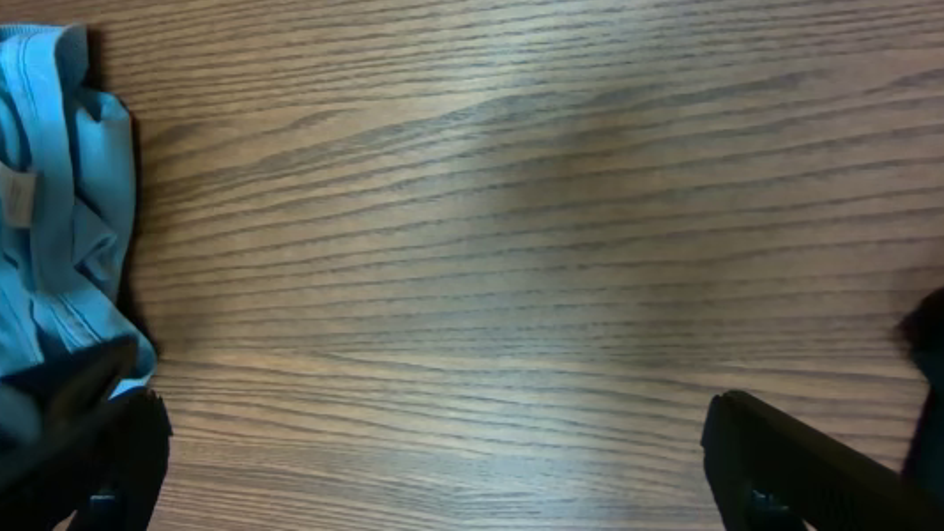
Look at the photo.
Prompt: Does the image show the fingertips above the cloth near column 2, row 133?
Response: No.

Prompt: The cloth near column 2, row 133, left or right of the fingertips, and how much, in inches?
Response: 8.0 in left.

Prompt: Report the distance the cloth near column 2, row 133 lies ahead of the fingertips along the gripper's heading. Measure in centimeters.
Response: 18.3 cm.

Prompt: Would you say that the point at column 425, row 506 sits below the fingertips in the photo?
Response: Yes.

